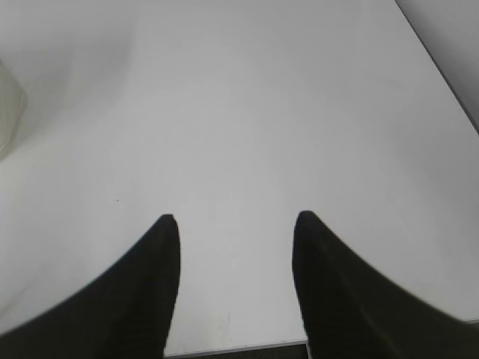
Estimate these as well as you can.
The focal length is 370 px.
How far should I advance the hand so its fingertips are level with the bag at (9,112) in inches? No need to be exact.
12
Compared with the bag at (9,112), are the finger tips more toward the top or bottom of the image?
bottom
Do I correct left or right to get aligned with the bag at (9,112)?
left
